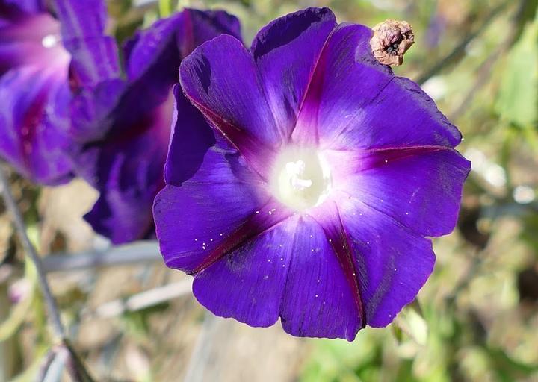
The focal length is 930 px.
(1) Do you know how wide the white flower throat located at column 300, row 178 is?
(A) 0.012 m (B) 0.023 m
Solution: (A)
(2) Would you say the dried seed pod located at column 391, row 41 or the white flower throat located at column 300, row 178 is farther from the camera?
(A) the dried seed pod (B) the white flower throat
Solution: (B)
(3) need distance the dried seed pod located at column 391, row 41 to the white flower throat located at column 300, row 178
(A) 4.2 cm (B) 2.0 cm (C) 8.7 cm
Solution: (A)
